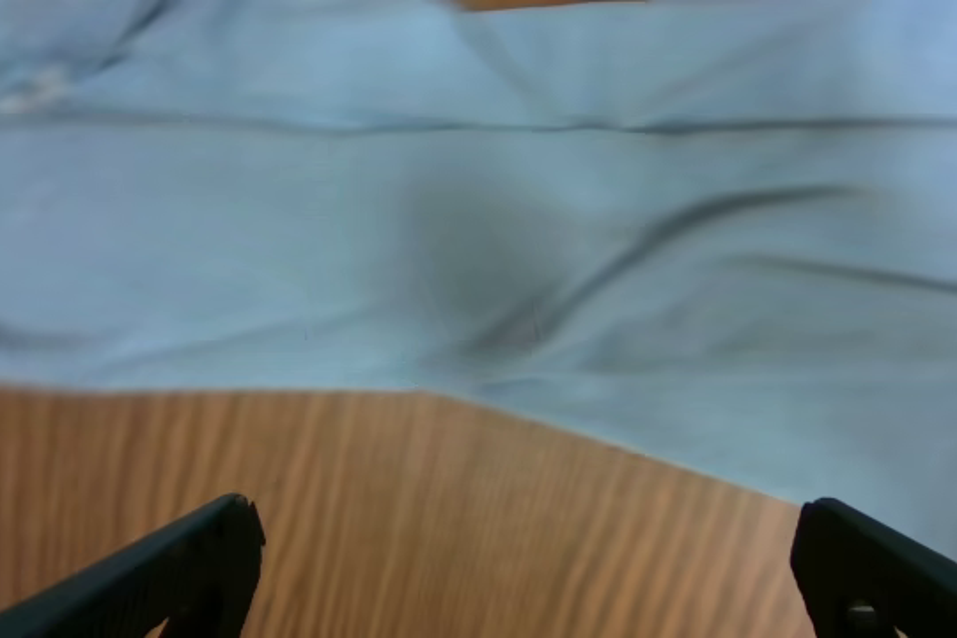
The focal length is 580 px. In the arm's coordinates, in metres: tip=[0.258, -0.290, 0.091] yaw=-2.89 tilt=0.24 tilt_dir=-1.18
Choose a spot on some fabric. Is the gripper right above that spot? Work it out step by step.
Fabric: pixel (699, 231)
Going straight down, the gripper lands at: (537, 364)
Error right in the picture ≈ 0.050 m
Error up in the picture ≈ 0.044 m
Picture right, in the arm's axes = (cos(yaw), sin(yaw)) = (cos(-2.89), sin(-2.89)) = (-0.969, -0.249)
Picture up, in the arm's axes = (-sin(yaw), cos(yaw)) = (0.249, -0.969)
Move = error right × picture right + error up × picture up = 0.050 × (-0.969, -0.249) + 0.044 × (0.249, -0.969) = (-0.037, -0.055) m
Goal = tip + move = (0.258, -0.290) + (-0.037, -0.055) = (0.221, -0.345) m
Distance to move = √((-0.037)² + (-0.055)²) = 0.066 m
Lined up (within 0.02 m)? 0.066 ≥ 0.02, so no
